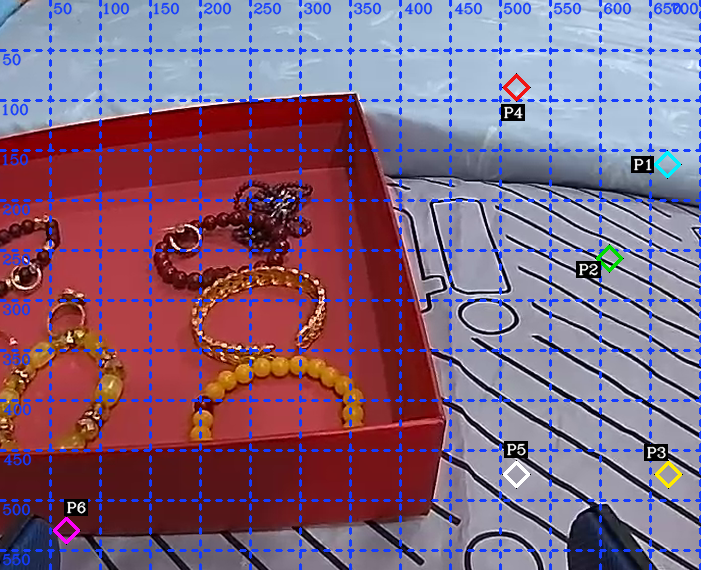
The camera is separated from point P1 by 0.341 m.
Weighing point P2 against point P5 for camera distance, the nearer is point P5.
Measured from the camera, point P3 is 0.205 m away.
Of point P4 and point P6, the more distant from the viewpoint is point P4.
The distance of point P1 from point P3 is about 0.209 m.
